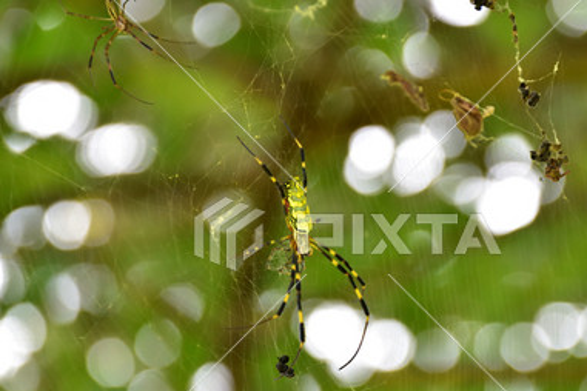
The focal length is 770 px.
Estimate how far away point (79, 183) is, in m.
0.23
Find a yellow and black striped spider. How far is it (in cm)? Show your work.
Position in the image: (304, 250)
Opposite edges: (282, 120), (341, 367)
Apparent size = sqrt((341 - 282)^2 + (367 - 120)^2) = 254 px
Actual size: about 7.2 cm
Distance = focal length * actual size / apparent size = 770 * 7.2 / 254 = 21.8 cm
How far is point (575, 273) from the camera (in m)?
0.23
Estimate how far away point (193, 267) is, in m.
0.22
